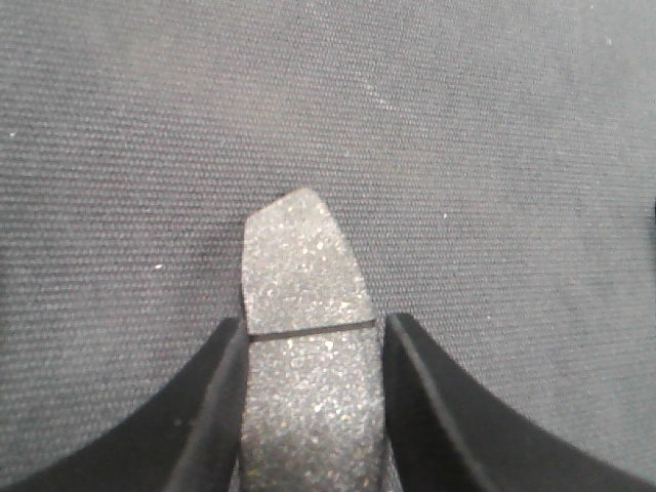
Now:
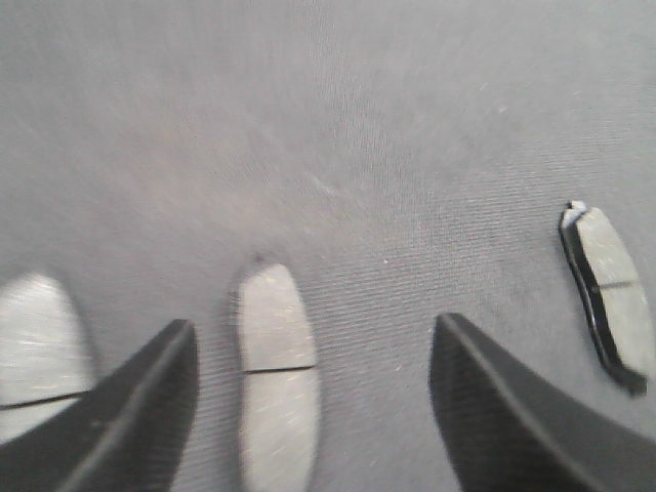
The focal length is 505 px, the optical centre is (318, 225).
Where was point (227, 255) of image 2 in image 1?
[230, 169]
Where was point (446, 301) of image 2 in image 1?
[514, 282]
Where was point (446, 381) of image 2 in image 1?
on the gripper
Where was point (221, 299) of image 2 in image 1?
[214, 232]
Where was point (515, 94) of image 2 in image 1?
[627, 26]
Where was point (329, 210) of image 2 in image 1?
[380, 131]
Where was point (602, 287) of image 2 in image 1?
out of view
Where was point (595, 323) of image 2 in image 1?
out of view
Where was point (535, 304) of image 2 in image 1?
[617, 302]
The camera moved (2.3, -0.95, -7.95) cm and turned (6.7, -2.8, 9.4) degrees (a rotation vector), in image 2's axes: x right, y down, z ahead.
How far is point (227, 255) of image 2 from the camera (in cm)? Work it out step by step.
In image 1: (230, 169)
Lens distortion: small
With the camera's turn undone = (230, 169) rotated by (-6.7, 2.8, -9.4) degrees = (252, 241)
Shift in x = 252 − 227 = 25 px
Pixels from centre = 252 − 318 = -66 px
Depth = (focal length × move right − pixels from centre × move ahead) / shift = (505 × 2.3 − (-66) × (-7.95)) / 25 = (1161.5 − 524.7) / 25 = 636.8 / 25 = 25.5 cm
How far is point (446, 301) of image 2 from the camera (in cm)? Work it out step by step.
In image 1: (514, 282)
Lens distortion: small
With the camera's turn undone = (514, 282) rotated by (-6.7, 2.8, -9.4) degrees = (558, 308)
Shift in x = 558 − 446 = 112 px
Pixels from centre = 558 − 318 = 240 px
Depth = (focal length × move right − pixels from centre × move ahead) / shift = (505 × 2.3 − 240 × (-7.95)) / 112 = (1161.5 − (-1908)) / 112 = 3069.5 / 112 = 27.4 cm
